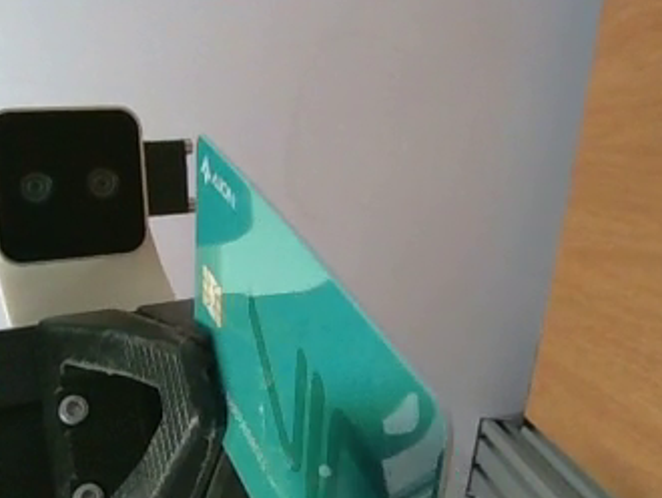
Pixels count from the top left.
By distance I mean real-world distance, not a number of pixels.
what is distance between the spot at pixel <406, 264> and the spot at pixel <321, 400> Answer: around 62 cm
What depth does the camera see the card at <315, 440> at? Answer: around 10 cm
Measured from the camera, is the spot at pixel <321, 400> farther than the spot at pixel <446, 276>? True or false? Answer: false
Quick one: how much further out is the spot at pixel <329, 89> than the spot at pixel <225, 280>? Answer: around 54 cm
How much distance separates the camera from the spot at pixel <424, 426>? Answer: around 7 cm
